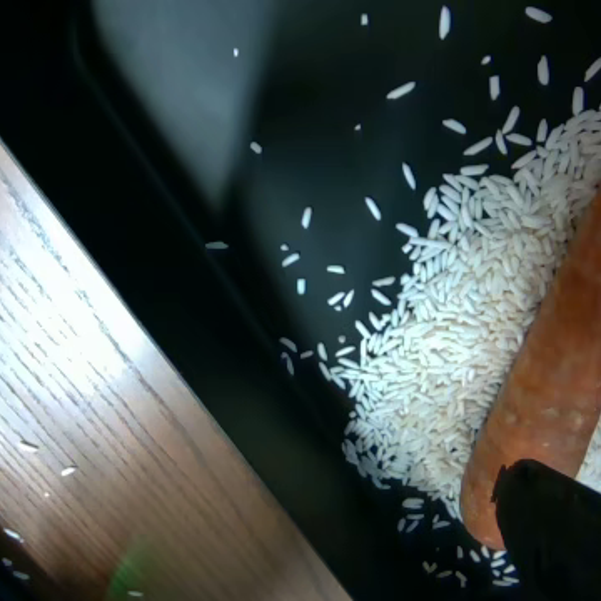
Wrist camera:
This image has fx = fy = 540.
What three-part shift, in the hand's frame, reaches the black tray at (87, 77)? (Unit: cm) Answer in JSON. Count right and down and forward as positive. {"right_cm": -3.9, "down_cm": -6.2, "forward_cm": 8.4}
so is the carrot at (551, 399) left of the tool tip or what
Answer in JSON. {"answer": false}
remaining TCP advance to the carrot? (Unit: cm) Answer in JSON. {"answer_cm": 4.9}
